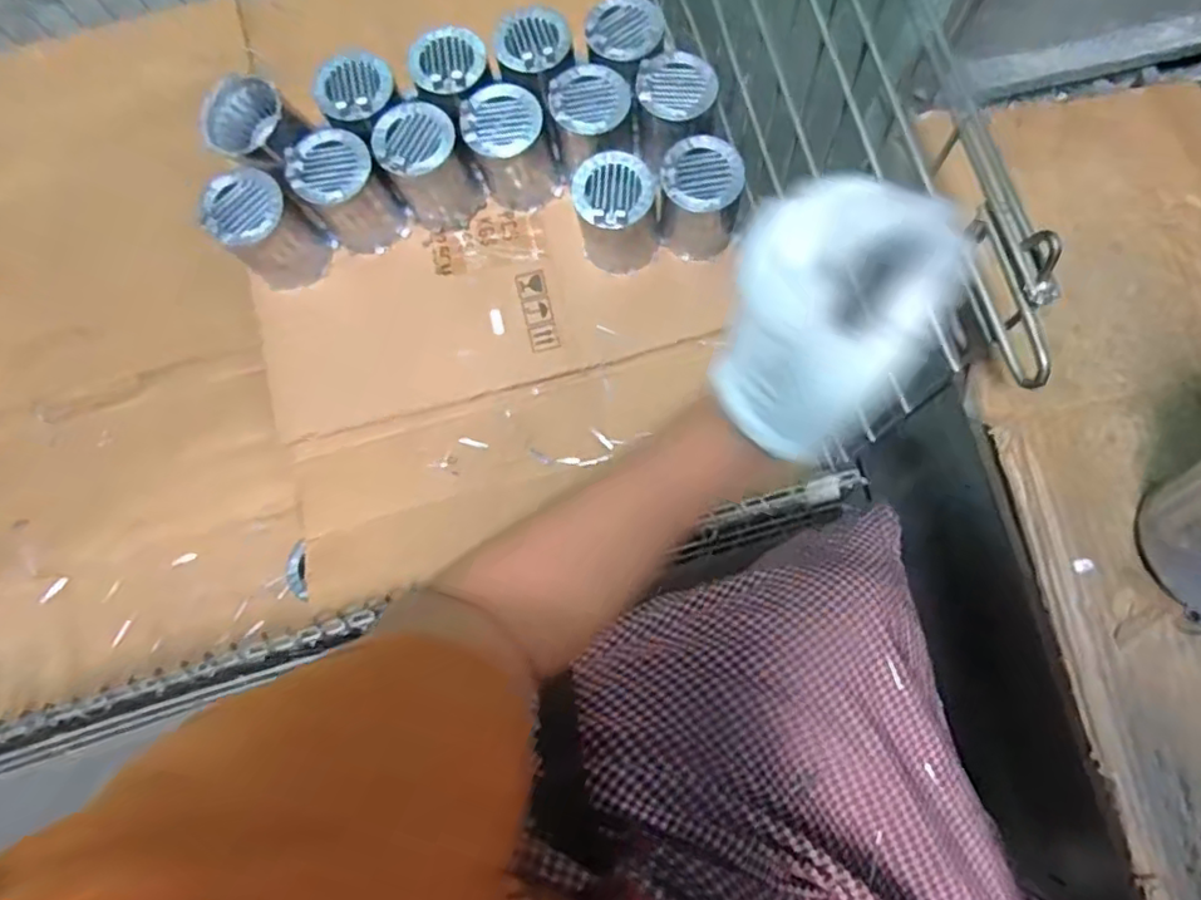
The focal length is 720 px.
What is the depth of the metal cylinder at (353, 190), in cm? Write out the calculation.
Edges: (309, 133), (378, 252)
Physical size ≈ 15.8 cm
Apparent size = √((378 − 309)² + (252 − 133)²) = 138 px
Depth = focal length × physical size / apparent size = 720 × 15.8 / 138 = 82.4 cm
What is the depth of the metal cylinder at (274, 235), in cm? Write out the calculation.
Edges: (213, 178), (317, 281)
Physical size ≈ 16.6 cm
Apparent size = √((317 − 213)² + (281 − 178)²) = 146 px
Depth = focal length × physical size / apparent size = 720 × 16.6 / 146 = 81.9 cm
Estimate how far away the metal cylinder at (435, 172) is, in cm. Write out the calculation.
Edges: (389, 109), (468, 223)
Physical size ≈ 16.0 cm
Apparent size = √((468 − 389)² + (223 − 109)²) = 139 px
Depth = focal length × physical size / apparent size = 720 × 16.0 / 139 = 82.9 cm
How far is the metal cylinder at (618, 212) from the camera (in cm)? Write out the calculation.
Edges: (613, 150), (613, 274)
Physical size ≈ 13.9 cm
Apparent size = 274 − 150 = 124 px
Depth = focal length × physical size / apparent size = 720 × 13.9 / 124 = 80.7 cm
